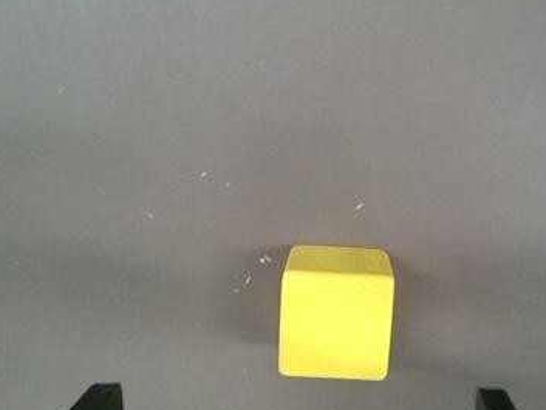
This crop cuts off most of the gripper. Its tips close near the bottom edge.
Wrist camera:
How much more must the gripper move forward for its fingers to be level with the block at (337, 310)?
About 9.7 centimetres.
